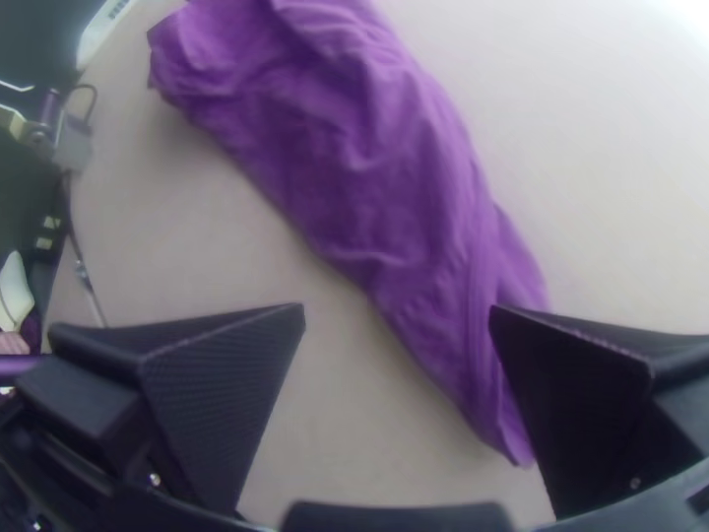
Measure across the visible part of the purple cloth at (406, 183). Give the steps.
Real size ≈ 11.6 cm
Edge pixels: (326, 259), (465, 130)
Size in pixels = √((465 - 326)² + (259 - 130)²) = 190 px
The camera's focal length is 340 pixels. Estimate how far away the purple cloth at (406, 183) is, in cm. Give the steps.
Distance from the camera = focal length · real size / size in pixels = 340 · 11.6 / 190 = 20.8 cm
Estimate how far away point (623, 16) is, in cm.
22.0
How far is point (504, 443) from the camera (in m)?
0.149
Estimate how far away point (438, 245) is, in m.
0.176
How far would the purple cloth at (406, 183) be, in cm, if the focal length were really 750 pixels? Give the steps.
Distance from the camera = focal length · real size / size in pixels = 750 · 11.6 / 190 = 45.8 cm
